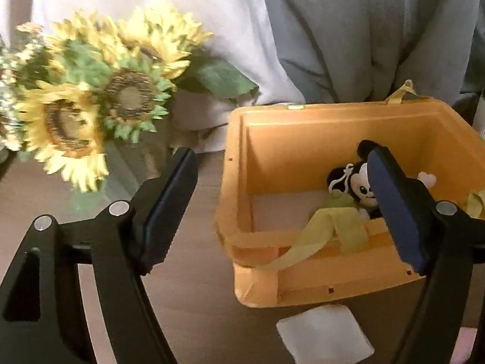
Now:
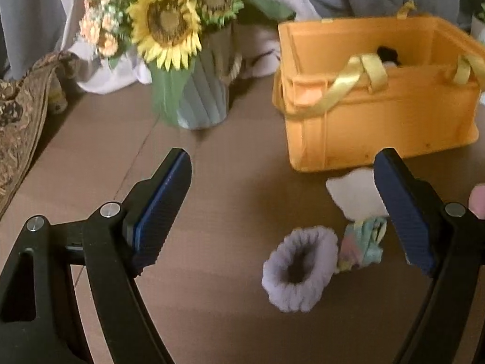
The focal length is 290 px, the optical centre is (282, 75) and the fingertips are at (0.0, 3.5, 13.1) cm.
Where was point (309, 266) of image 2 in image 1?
out of view
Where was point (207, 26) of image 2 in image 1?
[115, 140]
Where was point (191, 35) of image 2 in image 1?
[94, 154]
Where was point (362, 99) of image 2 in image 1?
[330, 256]
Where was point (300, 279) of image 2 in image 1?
out of view
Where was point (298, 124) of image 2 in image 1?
[246, 269]
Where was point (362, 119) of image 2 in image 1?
[327, 267]
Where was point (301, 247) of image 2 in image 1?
out of view
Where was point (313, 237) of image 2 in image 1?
out of view
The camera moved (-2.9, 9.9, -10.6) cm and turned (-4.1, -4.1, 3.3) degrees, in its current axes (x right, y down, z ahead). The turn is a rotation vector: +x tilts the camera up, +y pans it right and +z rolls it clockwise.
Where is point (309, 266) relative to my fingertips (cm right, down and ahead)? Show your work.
Same point in image 1: out of view, so can't triangulate
Estimated depth ≈ 21.6 cm
Right of the camera ≈ 2.5 cm
Down from the camera ≈ 17.0 cm
From the fingertips = (right, down, depth) - fingertips = (2.5, 17.0, 21.6) - (0.0, 3.5, 13.1) = (2.5, 13.5, 8.5) cm
Between the fingers? no
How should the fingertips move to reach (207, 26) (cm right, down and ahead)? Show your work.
Same point in image 1: (115, 140)
Lens distortion: too large to triangulate
Estimated depth ≈ 31.8 cm
Right of the camera ≈ -8.5 cm
Down from the camera ≈ -5.6 cm
From the fingertips = (right, down, depth) - fingertips = (-8.5, -5.6, 31.8) - (0.0, 3.5, 13.1) = (-8.5, -9.1, 18.7) cm
Between the fingers? no
